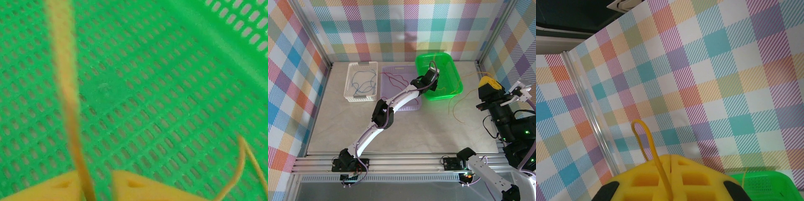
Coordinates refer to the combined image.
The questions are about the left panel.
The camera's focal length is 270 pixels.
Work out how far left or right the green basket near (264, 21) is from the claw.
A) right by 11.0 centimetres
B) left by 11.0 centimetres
A) right by 11.0 centimetres

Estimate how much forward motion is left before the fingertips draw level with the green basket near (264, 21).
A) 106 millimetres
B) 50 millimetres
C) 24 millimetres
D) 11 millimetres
A) 106 millimetres

